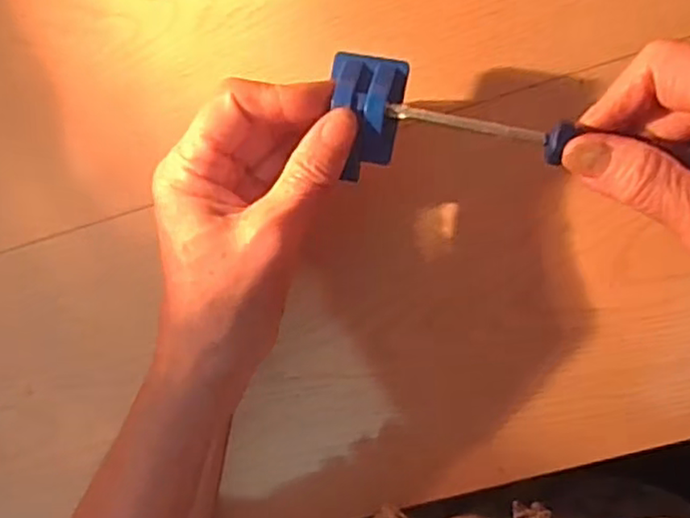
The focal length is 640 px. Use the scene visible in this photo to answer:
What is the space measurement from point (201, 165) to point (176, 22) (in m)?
0.117

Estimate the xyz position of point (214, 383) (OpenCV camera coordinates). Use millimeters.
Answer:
(-59, 57, 281)

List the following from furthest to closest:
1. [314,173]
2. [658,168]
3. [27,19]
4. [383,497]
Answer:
[27,19], [383,497], [314,173], [658,168]

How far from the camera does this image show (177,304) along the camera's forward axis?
27.6 cm

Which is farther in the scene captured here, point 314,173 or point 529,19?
point 529,19

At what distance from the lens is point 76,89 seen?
1.197 feet

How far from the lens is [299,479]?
0.336 metres

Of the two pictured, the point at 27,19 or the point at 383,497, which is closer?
the point at 383,497

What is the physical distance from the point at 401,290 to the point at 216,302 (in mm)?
113

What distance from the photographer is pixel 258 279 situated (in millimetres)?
276

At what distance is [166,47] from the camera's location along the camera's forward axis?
36.3 cm

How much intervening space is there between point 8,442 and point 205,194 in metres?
0.192

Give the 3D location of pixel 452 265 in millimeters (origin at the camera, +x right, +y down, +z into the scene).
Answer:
(56, 6, 348)

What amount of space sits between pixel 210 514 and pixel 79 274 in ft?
0.489

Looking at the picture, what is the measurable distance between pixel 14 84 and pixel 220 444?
0.756 feet

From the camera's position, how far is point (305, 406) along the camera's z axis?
13.49 inches

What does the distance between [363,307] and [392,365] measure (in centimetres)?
3.5

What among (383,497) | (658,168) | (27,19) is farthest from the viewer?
(27,19)

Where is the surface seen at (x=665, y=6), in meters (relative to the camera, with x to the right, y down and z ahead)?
(0.153, -0.117, 0.346)

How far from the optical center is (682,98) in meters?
0.267

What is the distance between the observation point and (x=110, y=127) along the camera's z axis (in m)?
0.358

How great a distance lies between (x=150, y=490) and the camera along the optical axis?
0.277 metres

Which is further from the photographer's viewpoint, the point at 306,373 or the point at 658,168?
the point at 306,373
